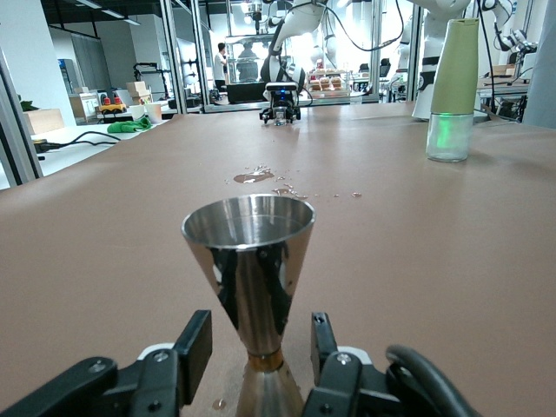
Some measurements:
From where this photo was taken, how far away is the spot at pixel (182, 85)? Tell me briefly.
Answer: From where the picture was taken, the spot at pixel (182, 85) is about 164.5 centimetres away.
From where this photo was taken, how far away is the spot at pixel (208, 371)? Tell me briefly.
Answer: From where the picture was taken, the spot at pixel (208, 371) is about 20.5 centimetres away.
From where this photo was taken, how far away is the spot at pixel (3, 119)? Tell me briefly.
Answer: From where the picture was taken, the spot at pixel (3, 119) is about 54.1 centimetres away.
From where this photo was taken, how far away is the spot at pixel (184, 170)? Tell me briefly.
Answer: From where the picture was taken, the spot at pixel (184, 170) is about 66.5 centimetres away.
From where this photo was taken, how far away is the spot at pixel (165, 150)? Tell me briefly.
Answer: From where the picture was taken, the spot at pixel (165, 150) is about 87.3 centimetres away.
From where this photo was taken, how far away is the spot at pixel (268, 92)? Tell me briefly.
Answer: From where the picture was taken, the spot at pixel (268, 92) is about 119.3 centimetres away.
